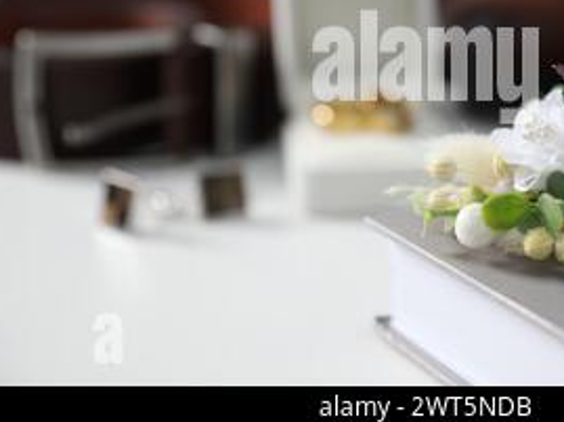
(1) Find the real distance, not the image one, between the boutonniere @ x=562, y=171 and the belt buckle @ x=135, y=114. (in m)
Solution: 0.211m
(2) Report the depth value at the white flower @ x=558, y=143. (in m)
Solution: 0.539m
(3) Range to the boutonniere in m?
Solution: 0.539m
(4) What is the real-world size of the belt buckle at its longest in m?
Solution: 0.073m
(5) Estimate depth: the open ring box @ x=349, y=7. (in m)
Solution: 0.734m
